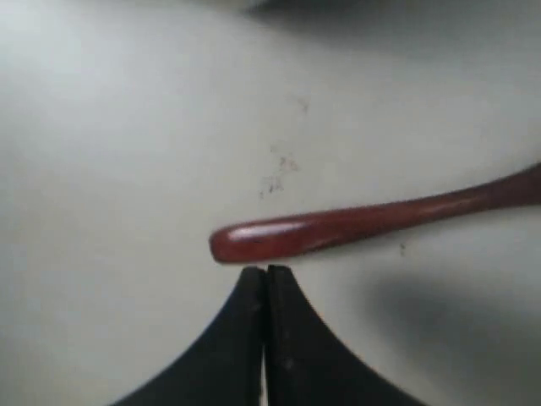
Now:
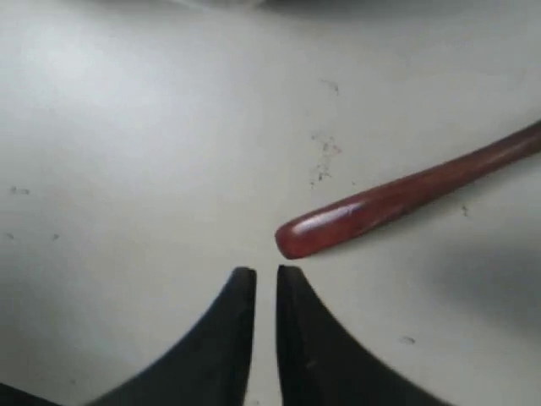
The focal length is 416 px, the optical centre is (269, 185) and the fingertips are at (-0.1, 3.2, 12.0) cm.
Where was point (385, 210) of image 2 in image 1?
[327, 234]
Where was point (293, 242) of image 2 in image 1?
[228, 247]
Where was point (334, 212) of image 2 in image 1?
[276, 227]
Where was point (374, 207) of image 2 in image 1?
[316, 230]
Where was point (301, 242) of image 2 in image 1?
[236, 249]
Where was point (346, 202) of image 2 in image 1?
[290, 219]
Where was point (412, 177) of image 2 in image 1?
[359, 207]
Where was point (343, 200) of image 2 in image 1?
[288, 216]
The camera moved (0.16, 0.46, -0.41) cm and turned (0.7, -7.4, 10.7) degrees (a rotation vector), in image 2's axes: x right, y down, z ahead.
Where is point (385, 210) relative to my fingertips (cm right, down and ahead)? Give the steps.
In image 1: (327, 234)
Lens distortion: small
With the camera's turn undone = (327, 234) rotated by (-0.7, 7.4, -10.7) degrees = (392, 224)
Shift in y = 224 - 210 = 14 px
Pixels from centre = 224 - 185 = 39 px
Depth = (focal length · move down - pixels from centre · move ahead) / shift = (416 · 0.46 - 39 · (-0.41)) / 14 = (191.36 - (-15.99)) / 14 = 207.35 / 14 = 14.8 cm
Right of the camera = (x - centre x) · depth / focal length = (385 - 269) · 14.8 / 416 = 4.1 cm
Down from the camera = (y - centre y) · depth / focal length = (210 - 185) · 14.8 / 416 = 0.9 cm
From the fingertips = (right, down, depth) - fingertips = (4.1, 0.9, 14.8) - (-0.1, 3.2, 12.0) = (4.2, -2.3, 2.8) cm
Between the fingers? no
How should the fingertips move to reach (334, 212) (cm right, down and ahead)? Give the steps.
In image 1: (276, 227)
Lens distortion: small
With the camera's turn undone = (276, 227) rotated by (-0.7, 7.4, -10.7) degrees = (338, 226)
Shift in y = 226 - 212 = 14 px
Pixels from centre = 226 - 185 = 41 px
Depth = (focal length · move down - pixels from centre · move ahead) / shift = (416 · 0.46 - 41 · (-0.41)) / 14 = (191.36 - (-16.81)) / 14 = 208.17 / 14 = 14.9 cm
Right of the camera = (x - centre x) · depth / focal length = (334 - 269) · 14.9 / 416 = 2.3 cm
Down from the camera = (y - centre y) · depth / focal length = (212 - 185) · 14.9 / 416 = 1.0 cm
From the fingertips = (right, down, depth) - fingertips = (2.3, 1.0, 14.9) - (-0.1, 3.2, 12.0) = (2.4, -2.2, 2.9) cm
Between the fingers? no
